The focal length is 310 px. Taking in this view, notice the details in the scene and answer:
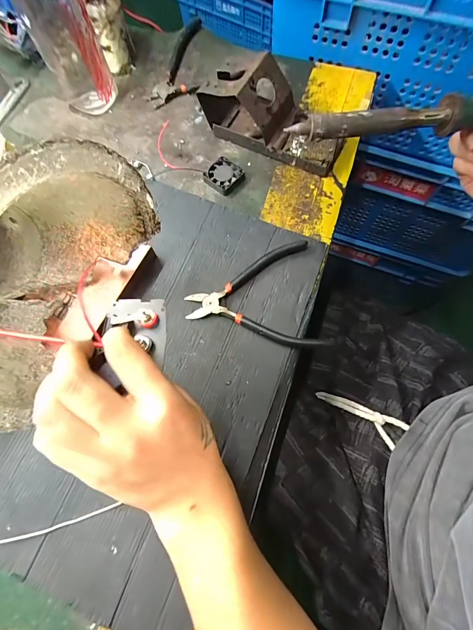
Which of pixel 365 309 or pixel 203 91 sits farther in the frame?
pixel 365 309

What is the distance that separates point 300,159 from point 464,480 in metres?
0.387

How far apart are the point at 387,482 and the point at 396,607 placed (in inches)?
4.18

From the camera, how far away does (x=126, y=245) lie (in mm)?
318

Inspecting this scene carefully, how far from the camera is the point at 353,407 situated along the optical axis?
1.289ft

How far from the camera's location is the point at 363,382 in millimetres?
413

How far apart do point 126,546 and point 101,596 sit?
40 mm

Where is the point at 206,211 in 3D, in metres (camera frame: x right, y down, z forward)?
(-0.037, -0.127, 0.383)

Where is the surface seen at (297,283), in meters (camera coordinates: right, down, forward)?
(0.068, -0.035, 0.350)

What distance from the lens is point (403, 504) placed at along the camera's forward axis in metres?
0.317

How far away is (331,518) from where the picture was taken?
334 millimetres

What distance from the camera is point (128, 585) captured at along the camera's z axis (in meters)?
0.266

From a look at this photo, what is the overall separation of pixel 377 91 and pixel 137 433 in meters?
0.590

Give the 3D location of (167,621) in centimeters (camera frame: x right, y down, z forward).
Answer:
(-5.7, 25.3, 25.8)

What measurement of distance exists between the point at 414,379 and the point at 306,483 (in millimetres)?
190

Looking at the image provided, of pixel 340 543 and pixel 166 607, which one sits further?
pixel 340 543

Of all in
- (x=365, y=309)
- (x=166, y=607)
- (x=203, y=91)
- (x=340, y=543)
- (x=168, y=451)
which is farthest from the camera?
(x=365, y=309)

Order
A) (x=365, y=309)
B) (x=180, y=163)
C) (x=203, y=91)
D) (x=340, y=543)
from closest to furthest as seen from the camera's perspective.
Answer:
(x=340, y=543), (x=203, y=91), (x=180, y=163), (x=365, y=309)

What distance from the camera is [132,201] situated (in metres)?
0.274

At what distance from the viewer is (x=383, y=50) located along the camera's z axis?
438mm

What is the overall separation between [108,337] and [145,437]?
2.78 inches

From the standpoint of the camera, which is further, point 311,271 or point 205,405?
point 311,271

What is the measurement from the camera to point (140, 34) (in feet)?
1.587
